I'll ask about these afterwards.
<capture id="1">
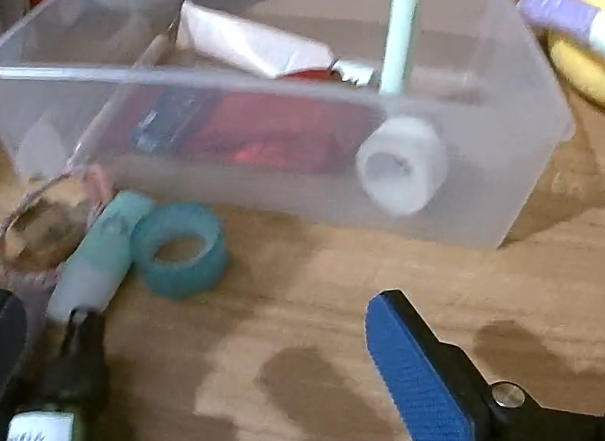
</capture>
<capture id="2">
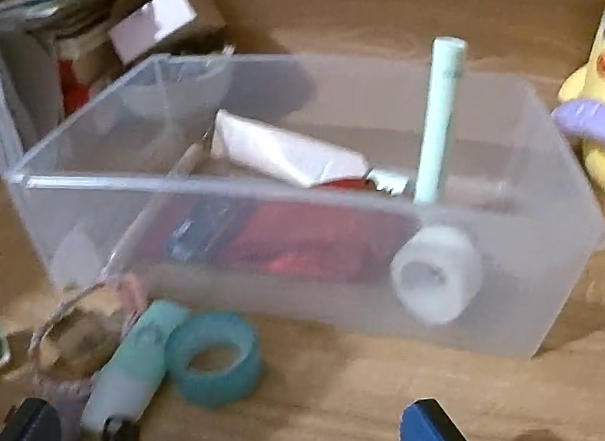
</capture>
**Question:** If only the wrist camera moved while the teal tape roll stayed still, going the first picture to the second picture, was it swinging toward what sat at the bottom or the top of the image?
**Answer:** The top.

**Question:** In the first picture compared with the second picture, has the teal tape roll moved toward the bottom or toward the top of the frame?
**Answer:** Toward the top.

